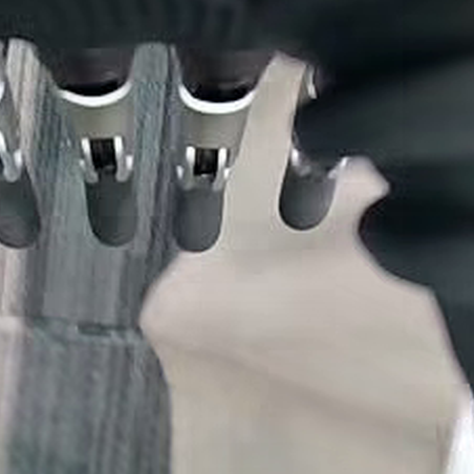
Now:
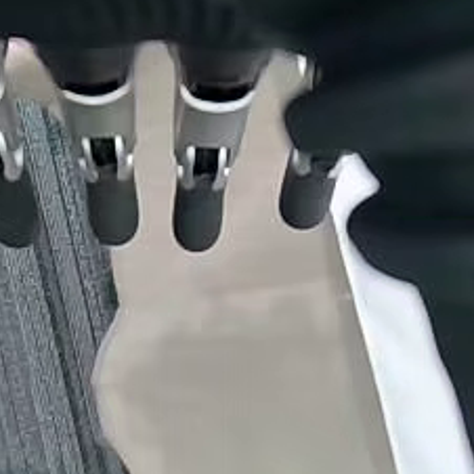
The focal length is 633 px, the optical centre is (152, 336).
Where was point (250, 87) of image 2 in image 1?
on the gripper
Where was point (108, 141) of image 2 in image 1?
on the gripper
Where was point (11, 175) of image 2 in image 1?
on the gripper
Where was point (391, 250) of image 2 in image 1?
on the gripper
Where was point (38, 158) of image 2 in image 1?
out of view
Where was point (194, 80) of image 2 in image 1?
on the gripper
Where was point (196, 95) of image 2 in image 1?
on the gripper
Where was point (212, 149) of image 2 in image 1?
on the gripper
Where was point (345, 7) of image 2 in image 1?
on the gripper
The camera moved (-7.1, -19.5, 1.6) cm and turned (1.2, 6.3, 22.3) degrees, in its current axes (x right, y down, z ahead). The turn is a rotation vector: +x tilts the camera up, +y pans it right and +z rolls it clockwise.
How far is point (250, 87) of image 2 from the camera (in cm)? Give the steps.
Match in image 1: it moves with the camera, so can't triangulate
Depth by eye ≈ 12.8 cm
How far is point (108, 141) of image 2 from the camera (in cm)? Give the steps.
Match in image 1: it moves with the camera, so can't triangulate
Depth by eye ≈ 14.6 cm
